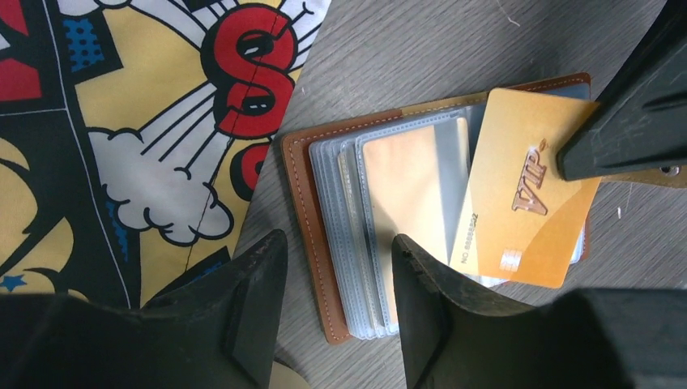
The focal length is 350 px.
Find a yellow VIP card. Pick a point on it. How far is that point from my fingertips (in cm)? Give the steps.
Where the fingertips would meet: at (337, 238), depth ≈ 14.9 cm
Yellow VIP card: at (526, 208), depth ≈ 15.5 cm
Ahead = object depth − fingertip depth = 15.5 − 14.9 = 0.6 cm
Right of the fingertips ≈ 8.4 cm
Down from the fingertips ≈ -1.3 cm
Straight-line distance = √(ahead² + right² + down²) = √(0.6² + 8.4² + (-1.3)²) = 8.5 cm
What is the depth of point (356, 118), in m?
0.153
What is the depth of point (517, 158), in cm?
15.0
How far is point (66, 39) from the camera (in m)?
0.107
